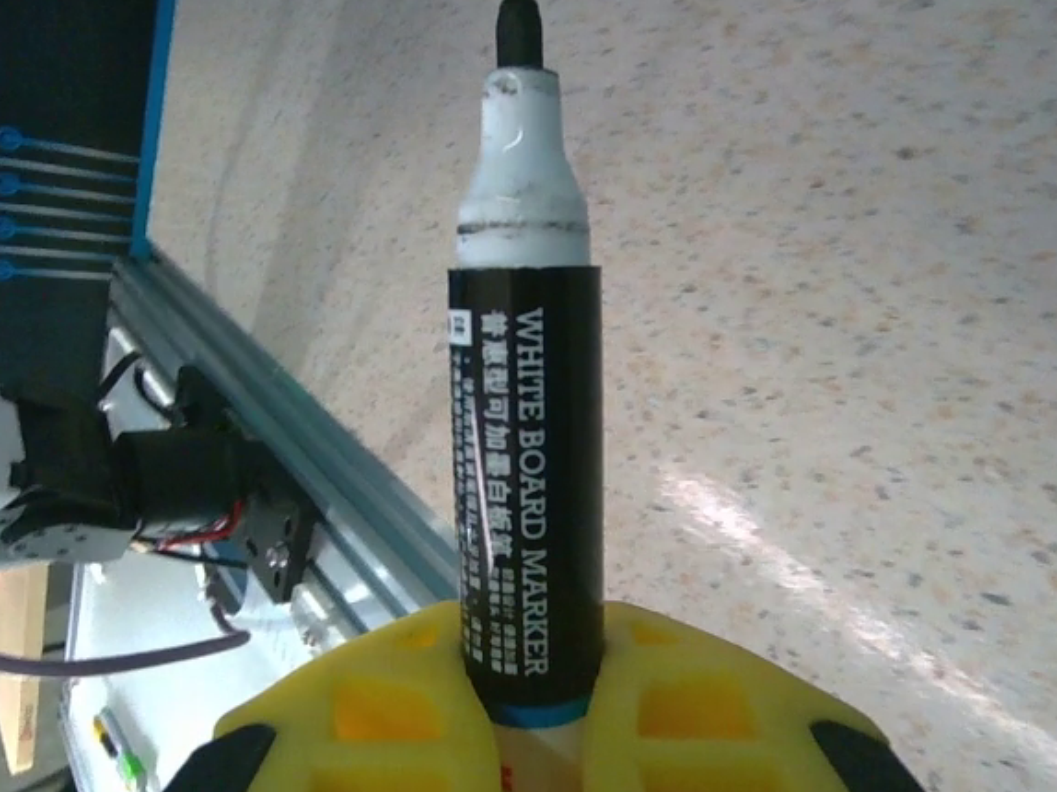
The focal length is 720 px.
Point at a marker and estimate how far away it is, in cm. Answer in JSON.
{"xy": [525, 291], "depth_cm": 6.5}
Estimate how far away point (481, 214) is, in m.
0.067
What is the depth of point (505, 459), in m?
0.066
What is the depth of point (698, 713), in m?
0.071
